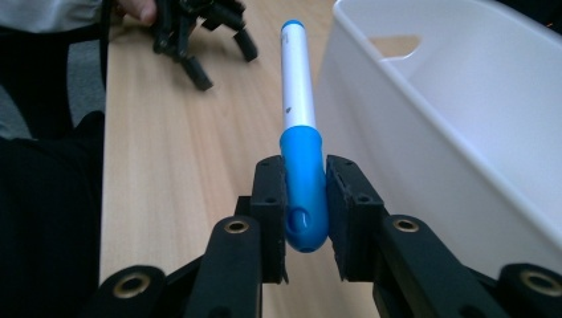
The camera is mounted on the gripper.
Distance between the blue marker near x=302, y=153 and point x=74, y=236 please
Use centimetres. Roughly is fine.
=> It's about 29 cm.
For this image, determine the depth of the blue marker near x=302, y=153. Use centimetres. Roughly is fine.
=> Approximately 10 cm.
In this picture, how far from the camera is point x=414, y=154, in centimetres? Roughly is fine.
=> About 16 cm.
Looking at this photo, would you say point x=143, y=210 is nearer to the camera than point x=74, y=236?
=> yes
